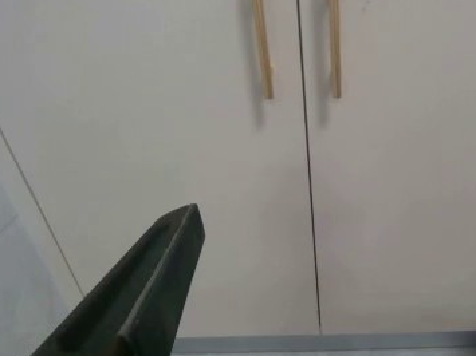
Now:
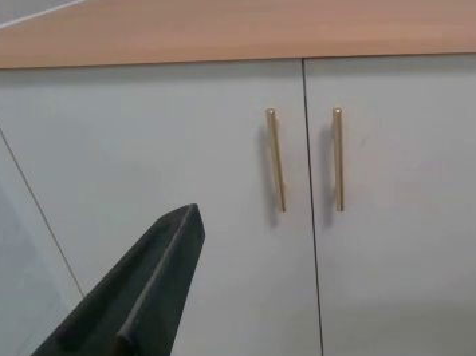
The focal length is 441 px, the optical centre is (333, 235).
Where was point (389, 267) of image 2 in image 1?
[393, 180]
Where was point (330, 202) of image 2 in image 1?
[325, 93]
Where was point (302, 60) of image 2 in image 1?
out of view
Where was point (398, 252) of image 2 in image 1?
[404, 160]
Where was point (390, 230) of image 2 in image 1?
[394, 131]
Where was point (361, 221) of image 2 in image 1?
[361, 119]
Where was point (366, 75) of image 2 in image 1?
out of view
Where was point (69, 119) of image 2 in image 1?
out of view
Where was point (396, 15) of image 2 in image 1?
out of view
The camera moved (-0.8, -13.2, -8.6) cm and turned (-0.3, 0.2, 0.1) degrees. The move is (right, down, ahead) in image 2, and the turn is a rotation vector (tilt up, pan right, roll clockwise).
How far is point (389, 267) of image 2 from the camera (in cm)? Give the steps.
Same point in image 1: (393, 180)
Lens distortion: small
With the camera's turn undone = (393, 180) rotated by (0.3, -0.2, -0.1) degrees = (391, 178)
Parallax in y = 178 - 267 = -89 px
Pixels from centre = 178 - 235 = -57 px
Depth = (focal length × move down - pixels from centre × move ahead) / parallax = (441 × (-13.2) - (-57) × (-8.6)) / (-89) = (-5821.2 - 490.2) / (-89) = -6311.4 / (-89) = 70.9 cm
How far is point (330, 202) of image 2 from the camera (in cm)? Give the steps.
Same point in image 1: (325, 93)
Lens distortion: small
With the camera's turn undone = (325, 93) rotated by (0.3, -0.2, -0.1) degrees = (323, 90)
Parallax in y = 90 - 202 = -112 px
Pixels from centre = 90 - 235 = -145 px
Depth = (focal length × move down - pixels from centre × move ahead) / parallax = (441 × (-13.2) - (-145) × (-8.6)) / (-112) = (-5821.2 - 1247) / (-112) = -7068.2 / (-112) = 63.1 cm
